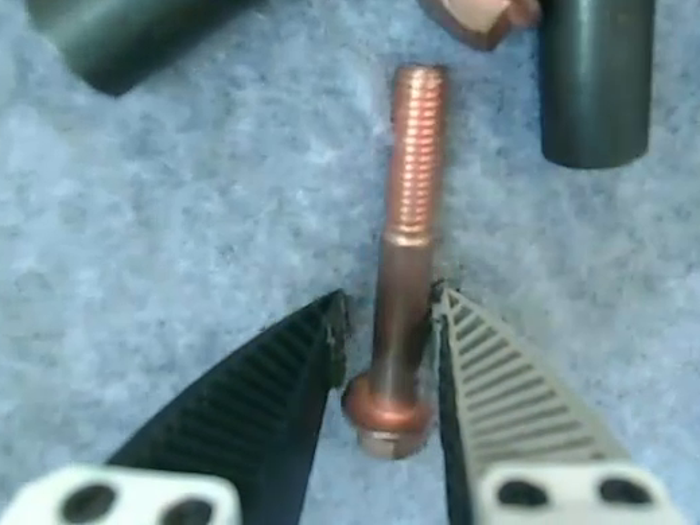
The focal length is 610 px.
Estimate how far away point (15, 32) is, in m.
0.085
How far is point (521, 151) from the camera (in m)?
0.110
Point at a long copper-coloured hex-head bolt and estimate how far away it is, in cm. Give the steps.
Position in the image: (387, 407)
Edge pixels: (385, 456), (404, 67)
Size in the image = √((404 - 385)² + (456 - 67)²) = 389 px
True size ≈ 7.1 cm
Distance = focal length · true size / size in the image = 610 · 7.1 / 389 = 11.1 cm
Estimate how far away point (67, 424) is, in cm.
11.7
